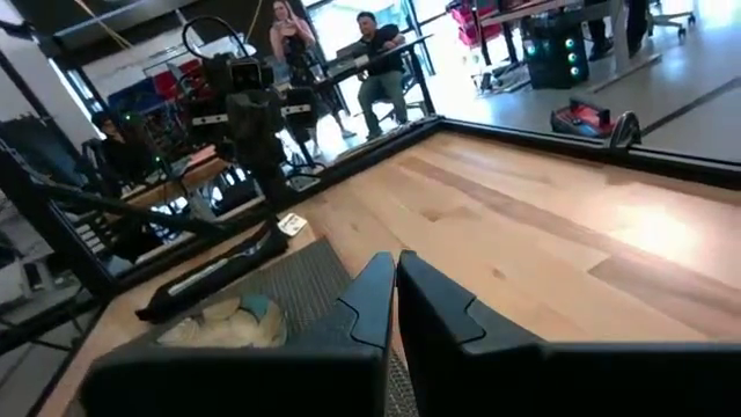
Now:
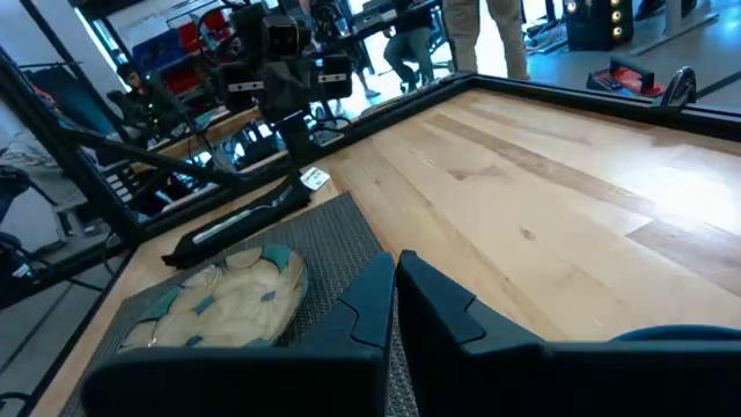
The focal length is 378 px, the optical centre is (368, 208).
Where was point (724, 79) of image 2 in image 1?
[672, 113]
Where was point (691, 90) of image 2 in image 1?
[635, 132]
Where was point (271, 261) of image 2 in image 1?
[249, 311]
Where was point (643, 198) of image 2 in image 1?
[601, 235]
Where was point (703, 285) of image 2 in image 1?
[659, 318]
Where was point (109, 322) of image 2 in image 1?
[76, 385]
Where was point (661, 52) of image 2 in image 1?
[615, 89]
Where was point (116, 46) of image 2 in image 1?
[91, 95]
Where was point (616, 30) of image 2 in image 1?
[573, 70]
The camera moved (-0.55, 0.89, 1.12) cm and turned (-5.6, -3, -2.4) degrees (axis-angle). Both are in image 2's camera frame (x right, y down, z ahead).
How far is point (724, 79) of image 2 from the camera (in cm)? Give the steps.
Match in image 1: (672, 113)
Lens distortion: small
With the camera's turn undone = (672, 113) rotated by (5.6, 3, 2.4) degrees = (721, 82)
Shift in x = 721 - 724 = -3 px, too small to triangulate
Estimated depth ~ 215.1 cm
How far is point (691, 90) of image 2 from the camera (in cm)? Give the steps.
Match in image 1: (635, 132)
Lens distortion: small
With the camera's turn undone = (635, 132) rotated by (5.6, 3, 2.4) degrees = (677, 101)
Shift in x = 677 - 691 = -14 px
Pixels from centre = 677 - 368 = 309 px
Depth = (focal length * move right - pixels from centre * move ahead) / shift = (378 * (-0.55) - 309 * 1.12) / (-14) = (-207.9 - 346.08) / (-14) = -553.98 / (-14) = 39.6 cm
